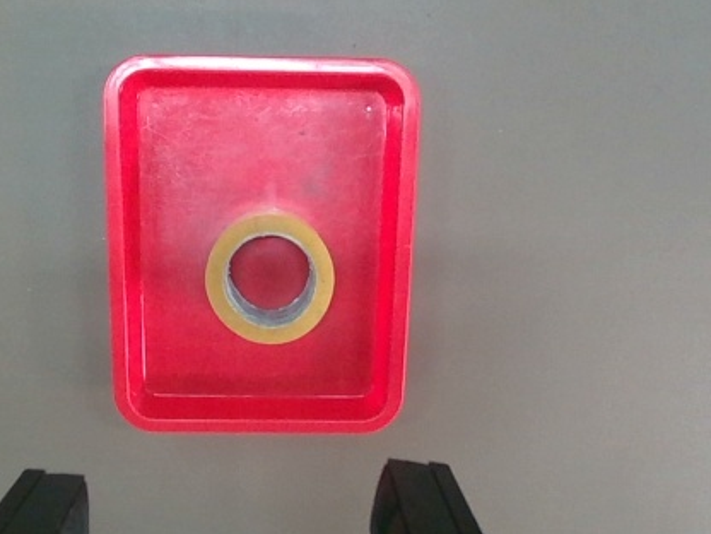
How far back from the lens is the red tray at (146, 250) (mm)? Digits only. 603
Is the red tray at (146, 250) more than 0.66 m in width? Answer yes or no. no
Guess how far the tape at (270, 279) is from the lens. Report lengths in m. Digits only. 0.610
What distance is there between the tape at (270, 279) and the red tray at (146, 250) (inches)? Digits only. 4.6
